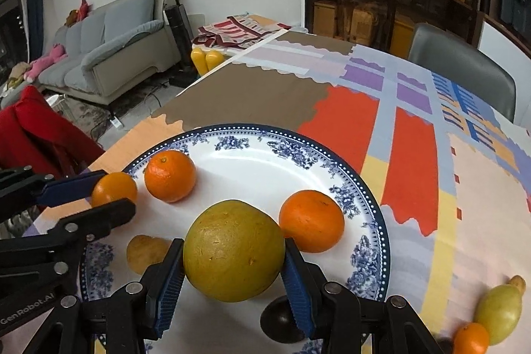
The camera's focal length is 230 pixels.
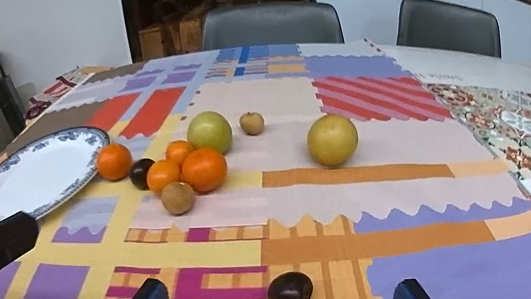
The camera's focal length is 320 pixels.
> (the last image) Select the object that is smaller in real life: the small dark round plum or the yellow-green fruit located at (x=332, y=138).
the small dark round plum
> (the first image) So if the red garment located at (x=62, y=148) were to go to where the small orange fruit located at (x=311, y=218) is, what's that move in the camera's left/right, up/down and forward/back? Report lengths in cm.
right: 33.0 centimeters, down: 7.6 centimeters, back: 19.0 centimeters
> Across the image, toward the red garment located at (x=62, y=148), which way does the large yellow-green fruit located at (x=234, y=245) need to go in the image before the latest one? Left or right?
left
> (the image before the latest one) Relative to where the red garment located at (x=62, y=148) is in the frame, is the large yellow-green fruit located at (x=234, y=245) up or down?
down
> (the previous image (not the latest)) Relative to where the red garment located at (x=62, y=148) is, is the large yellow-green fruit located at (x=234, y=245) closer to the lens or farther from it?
closer
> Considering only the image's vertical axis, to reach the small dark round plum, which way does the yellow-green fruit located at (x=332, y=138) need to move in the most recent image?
down
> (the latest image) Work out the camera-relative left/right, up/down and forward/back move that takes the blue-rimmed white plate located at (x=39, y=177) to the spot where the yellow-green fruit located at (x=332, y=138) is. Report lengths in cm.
right: 35.0 centimeters, up: 3.1 centimeters, back: 3.1 centimeters
